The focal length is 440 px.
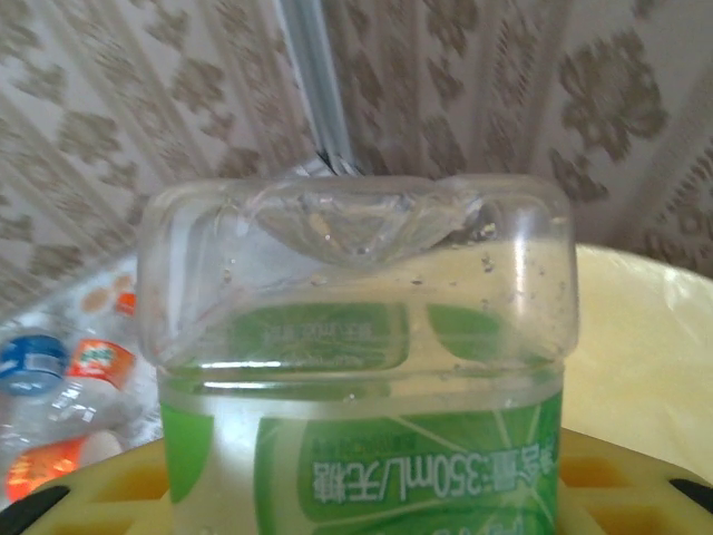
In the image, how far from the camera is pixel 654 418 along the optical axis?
0.225 metres

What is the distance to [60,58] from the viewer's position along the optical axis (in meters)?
0.440

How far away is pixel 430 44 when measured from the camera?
0.348m

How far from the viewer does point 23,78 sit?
436 millimetres

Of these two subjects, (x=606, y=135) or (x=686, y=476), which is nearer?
(x=686, y=476)

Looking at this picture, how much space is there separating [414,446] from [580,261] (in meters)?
0.160

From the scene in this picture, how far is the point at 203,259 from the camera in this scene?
6.3 centimetres

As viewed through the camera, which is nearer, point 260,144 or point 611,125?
point 611,125

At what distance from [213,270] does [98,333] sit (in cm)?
58.1

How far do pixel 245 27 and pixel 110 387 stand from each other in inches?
17.23

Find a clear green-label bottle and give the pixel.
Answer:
[357,368]

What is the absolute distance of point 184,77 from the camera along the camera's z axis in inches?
20.31

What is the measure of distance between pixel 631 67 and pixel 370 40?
28.4cm

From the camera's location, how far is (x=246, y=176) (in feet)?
2.185

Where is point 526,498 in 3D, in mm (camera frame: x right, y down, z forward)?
(20, 28, 52)

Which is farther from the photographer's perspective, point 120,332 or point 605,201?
point 120,332

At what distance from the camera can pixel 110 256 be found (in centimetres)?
63.2

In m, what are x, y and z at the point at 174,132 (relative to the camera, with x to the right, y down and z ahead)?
(-0.239, -0.174, 0.557)
